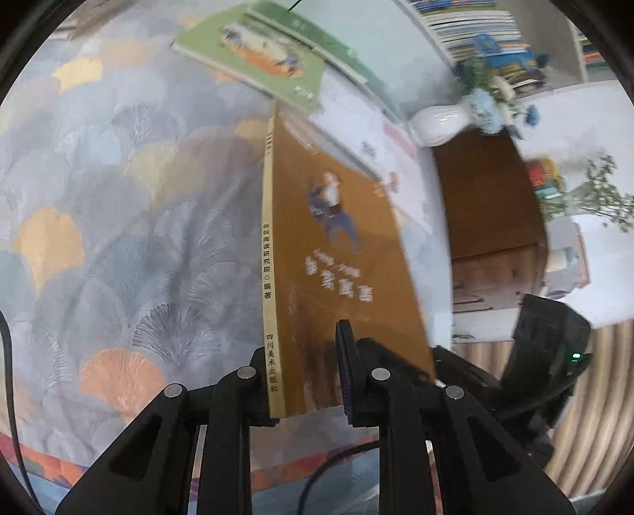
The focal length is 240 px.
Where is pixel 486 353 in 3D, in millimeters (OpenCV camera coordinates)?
(1119, 581, 1224)

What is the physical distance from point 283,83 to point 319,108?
2.24 inches

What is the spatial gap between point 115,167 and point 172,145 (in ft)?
0.148

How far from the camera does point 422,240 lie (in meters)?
0.362

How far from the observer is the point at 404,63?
369 mm

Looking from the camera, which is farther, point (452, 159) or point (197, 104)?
point (452, 159)

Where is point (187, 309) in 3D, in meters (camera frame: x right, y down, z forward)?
(-0.077, 0.027, 0.132)

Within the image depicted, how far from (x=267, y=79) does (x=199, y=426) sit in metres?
0.270

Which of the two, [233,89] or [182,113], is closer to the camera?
[182,113]

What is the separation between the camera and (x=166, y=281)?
0.125 m

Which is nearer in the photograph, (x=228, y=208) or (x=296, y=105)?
(x=228, y=208)

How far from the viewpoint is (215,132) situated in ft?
0.522

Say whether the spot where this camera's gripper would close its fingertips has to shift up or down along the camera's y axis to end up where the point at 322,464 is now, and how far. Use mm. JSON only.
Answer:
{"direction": "down", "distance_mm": 154}

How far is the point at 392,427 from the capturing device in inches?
2.11

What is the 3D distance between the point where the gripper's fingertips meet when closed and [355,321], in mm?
38

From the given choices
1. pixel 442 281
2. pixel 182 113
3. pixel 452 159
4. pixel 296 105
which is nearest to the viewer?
pixel 182 113

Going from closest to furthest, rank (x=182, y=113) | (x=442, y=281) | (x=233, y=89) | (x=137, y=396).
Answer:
(x=137, y=396) < (x=182, y=113) < (x=233, y=89) < (x=442, y=281)

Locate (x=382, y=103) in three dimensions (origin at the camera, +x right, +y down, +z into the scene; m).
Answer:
(0.123, -0.292, 0.360)

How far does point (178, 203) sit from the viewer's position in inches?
5.36

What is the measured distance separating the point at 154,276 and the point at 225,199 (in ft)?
0.239

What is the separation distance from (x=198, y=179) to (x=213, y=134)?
4.4cm

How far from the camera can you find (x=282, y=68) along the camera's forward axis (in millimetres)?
205

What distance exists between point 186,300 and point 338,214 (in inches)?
5.15

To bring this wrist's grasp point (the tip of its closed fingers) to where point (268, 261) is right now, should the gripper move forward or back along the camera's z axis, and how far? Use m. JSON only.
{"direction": "back", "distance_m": 0.026}

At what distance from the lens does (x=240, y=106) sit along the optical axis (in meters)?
0.177

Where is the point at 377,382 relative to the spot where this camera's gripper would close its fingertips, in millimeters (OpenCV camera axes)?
(21, 5, -57)

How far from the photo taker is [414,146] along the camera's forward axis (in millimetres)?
446
